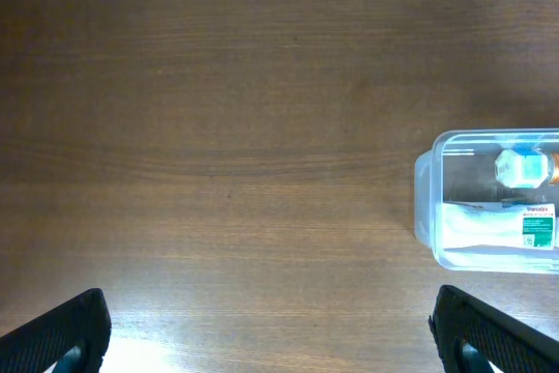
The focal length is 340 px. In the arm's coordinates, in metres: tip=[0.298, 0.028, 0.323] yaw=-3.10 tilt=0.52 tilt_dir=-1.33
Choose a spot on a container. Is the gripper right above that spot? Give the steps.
Container: at (455, 170)
Spot straight below the gripper: (302, 228)
Error right in the picture: about 0.188 m
Error up in the picture: about 0.074 m
Picture right, in the arm's axes = (cos(yaw), sin(yaw)) = (cos(-3.10), sin(-3.10)) = (-0.999, -0.042)
Picture up, in the arm's axes = (-sin(yaw), cos(yaw)) = (0.042, -0.999)
Move = error right * picture right + error up * picture up = 0.188 * (-0.999, -0.042) + 0.074 * (0.042, -0.999) = (-0.185, -0.082) m
Target = tip + move = (0.298, 0.028) + (-0.185, -0.082) = (0.113, -0.054) m
Distance to move = sqrt((-0.185)^2 + (-0.082)^2) = 0.202 m
Lined up (within 0.02 m)? 0.202 >= 0.02, so no
